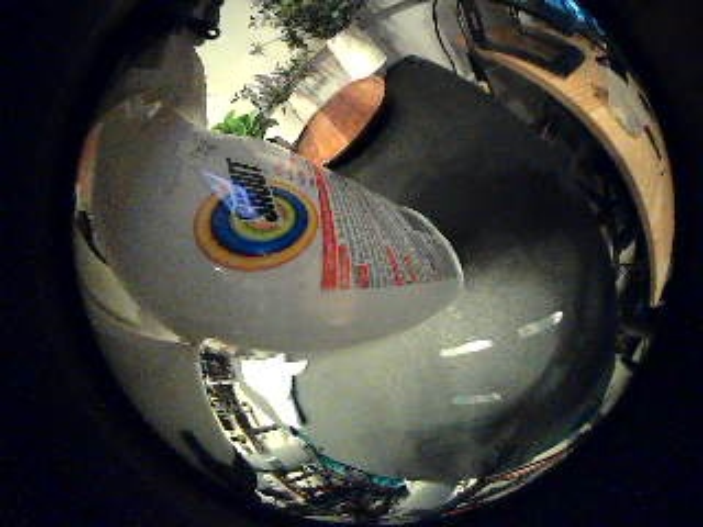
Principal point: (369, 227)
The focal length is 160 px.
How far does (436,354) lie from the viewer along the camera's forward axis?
0.130 m

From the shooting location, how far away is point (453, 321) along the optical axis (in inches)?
5.26

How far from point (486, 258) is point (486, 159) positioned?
110 millimetres

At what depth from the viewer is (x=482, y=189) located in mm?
153

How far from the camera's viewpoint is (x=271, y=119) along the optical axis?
11.44 inches

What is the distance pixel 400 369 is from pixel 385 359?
22 millimetres

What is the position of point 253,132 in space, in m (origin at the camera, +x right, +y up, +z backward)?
(-0.252, 0.188, -0.267)

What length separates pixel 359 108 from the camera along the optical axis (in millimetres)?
268

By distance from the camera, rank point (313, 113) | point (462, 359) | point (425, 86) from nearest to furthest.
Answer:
point (462, 359) < point (425, 86) < point (313, 113)

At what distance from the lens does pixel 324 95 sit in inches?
17.10

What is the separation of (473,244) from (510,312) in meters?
0.075

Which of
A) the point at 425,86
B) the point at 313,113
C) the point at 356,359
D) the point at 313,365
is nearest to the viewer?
the point at 356,359

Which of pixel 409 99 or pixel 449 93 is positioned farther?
pixel 409 99

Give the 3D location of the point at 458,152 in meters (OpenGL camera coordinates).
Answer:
(0.102, 0.086, -0.179)

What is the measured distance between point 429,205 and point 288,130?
18.37 inches

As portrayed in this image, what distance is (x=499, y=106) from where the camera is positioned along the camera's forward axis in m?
0.157

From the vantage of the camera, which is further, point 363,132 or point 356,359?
point 363,132

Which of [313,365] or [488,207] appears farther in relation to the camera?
[313,365]

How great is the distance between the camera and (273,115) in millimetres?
361

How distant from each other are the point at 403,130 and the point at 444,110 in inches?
2.84

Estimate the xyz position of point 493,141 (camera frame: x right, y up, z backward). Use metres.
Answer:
(0.142, 0.097, -0.156)

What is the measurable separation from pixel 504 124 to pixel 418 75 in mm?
227

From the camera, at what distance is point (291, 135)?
0.428 metres
